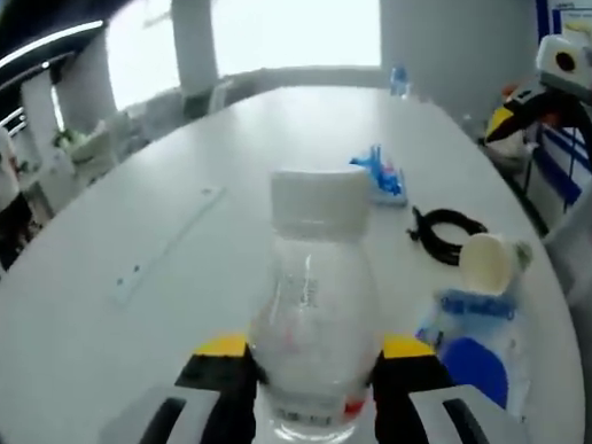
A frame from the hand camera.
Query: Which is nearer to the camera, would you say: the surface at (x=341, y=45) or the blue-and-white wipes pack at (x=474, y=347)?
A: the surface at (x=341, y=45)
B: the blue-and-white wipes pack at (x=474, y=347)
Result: B
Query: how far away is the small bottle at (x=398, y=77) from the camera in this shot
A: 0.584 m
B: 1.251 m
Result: B
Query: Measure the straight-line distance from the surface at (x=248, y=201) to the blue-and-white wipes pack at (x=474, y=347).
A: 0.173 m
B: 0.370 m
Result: B
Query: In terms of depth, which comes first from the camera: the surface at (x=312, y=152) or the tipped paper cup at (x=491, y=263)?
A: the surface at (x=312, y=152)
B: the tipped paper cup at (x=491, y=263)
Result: B
